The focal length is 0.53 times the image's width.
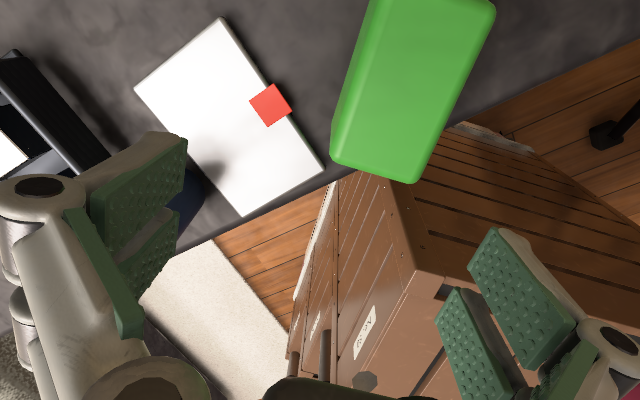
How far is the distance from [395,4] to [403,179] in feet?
0.415

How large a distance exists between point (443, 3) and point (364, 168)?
12.4 cm

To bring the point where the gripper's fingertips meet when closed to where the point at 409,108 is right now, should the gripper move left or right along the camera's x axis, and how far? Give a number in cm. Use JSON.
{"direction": "right", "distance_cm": 6.4}

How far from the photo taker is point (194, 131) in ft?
1.202

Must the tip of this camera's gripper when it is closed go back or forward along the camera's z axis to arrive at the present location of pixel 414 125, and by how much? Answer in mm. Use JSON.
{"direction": "forward", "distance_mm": 128}

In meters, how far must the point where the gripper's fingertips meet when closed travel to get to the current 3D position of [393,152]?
0.158

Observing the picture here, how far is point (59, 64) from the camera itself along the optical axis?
35.3 centimetres

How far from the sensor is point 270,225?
131.1 centimetres

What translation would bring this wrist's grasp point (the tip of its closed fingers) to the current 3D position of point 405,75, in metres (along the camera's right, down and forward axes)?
(0.058, -0.104, 0.112)

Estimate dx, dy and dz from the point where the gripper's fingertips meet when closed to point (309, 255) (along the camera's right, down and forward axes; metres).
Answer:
(-0.037, 0.171, 1.035)

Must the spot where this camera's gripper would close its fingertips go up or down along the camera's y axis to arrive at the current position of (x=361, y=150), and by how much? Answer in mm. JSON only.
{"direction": "up", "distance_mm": 54}

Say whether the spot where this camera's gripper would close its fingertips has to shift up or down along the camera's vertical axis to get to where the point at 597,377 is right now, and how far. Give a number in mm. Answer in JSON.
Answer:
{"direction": "down", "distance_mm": 22}

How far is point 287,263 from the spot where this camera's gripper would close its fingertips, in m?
1.285

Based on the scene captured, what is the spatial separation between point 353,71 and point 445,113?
0.247 feet

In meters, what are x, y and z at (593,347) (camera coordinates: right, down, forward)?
(0.064, 0.035, 0.082)

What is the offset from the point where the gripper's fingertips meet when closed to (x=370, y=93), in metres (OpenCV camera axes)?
(0.034, -0.093, 0.119)

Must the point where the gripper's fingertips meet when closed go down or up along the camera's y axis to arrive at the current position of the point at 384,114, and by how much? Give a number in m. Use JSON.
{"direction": "up", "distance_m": 0.079}

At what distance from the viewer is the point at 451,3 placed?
225mm

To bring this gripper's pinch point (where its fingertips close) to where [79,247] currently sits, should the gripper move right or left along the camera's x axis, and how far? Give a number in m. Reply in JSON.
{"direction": "left", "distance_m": 0.046}

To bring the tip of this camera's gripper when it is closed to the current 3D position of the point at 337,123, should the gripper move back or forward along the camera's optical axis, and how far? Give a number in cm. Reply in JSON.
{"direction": "forward", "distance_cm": 14.0}
